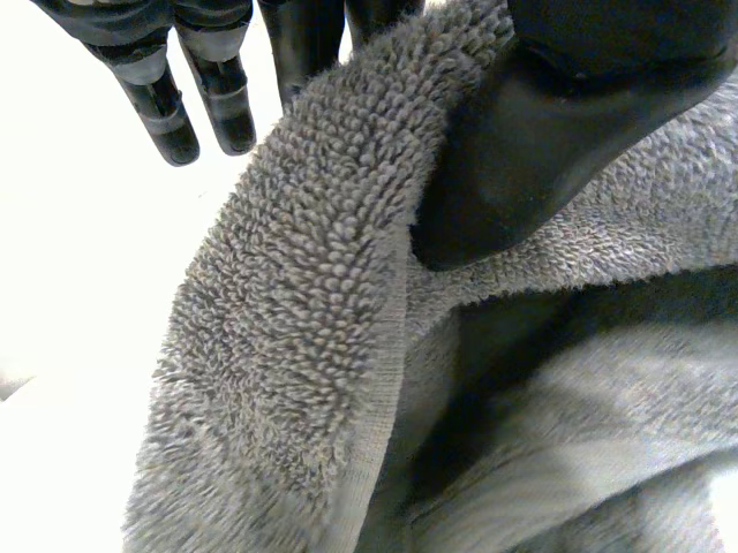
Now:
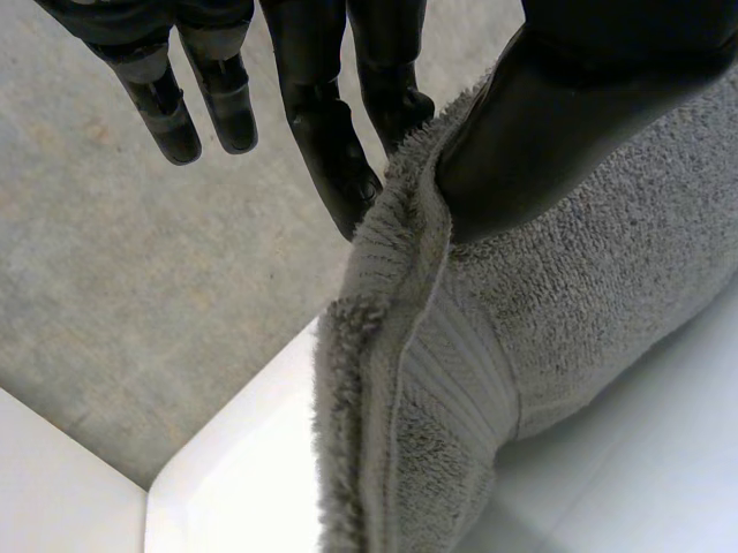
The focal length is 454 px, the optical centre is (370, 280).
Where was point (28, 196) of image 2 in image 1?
out of view
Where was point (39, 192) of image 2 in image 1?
out of view
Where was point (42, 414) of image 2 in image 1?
out of view
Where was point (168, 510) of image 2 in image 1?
[1, 429]
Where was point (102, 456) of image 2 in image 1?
out of view
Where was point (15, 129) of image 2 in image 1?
out of view
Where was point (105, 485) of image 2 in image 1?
out of view
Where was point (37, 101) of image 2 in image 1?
out of view
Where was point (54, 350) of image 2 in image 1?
out of view
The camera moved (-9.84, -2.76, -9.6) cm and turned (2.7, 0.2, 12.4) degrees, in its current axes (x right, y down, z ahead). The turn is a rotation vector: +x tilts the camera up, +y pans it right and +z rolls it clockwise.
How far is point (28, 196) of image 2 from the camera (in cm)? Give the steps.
In image 1: out of view, so can't triangulate
Estimated depth ≈ 58.3 cm
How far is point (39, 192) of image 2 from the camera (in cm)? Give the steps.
In image 1: out of view, so can't triangulate
Estimated depth ≈ 58.7 cm
